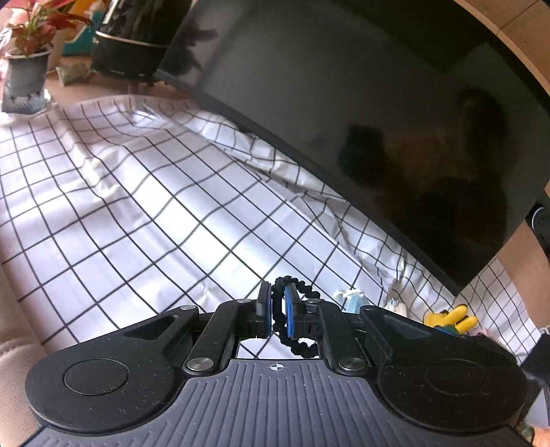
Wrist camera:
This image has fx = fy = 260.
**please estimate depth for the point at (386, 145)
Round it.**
Close to 13 inches.

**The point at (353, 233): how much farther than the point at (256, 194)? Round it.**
Close to 4 inches.

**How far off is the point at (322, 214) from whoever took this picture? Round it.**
I'd say 17 inches.

